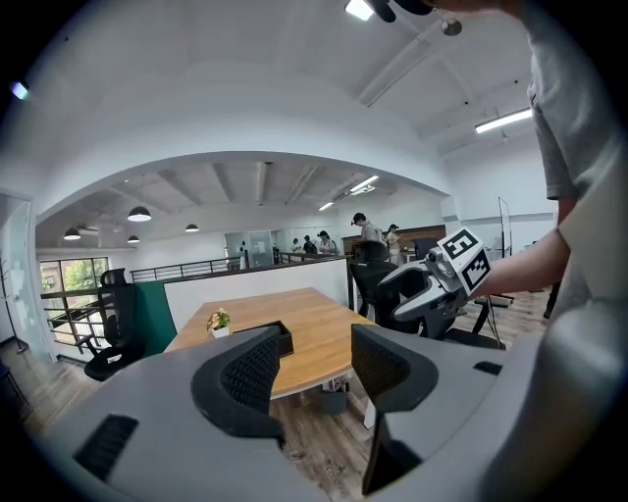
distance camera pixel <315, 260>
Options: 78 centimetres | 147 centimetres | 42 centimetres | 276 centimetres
147 centimetres
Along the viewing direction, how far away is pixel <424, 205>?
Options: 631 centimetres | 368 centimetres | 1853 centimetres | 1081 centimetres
368 centimetres
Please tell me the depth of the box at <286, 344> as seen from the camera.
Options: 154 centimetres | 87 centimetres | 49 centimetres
49 centimetres
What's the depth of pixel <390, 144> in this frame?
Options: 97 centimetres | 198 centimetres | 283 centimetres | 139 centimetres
198 centimetres
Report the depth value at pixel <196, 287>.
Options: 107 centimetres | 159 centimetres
107 centimetres
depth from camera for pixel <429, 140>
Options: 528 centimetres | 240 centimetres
240 centimetres
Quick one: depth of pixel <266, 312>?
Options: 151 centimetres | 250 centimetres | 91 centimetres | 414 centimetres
91 centimetres
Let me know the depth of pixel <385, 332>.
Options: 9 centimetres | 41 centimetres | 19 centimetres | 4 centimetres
9 centimetres
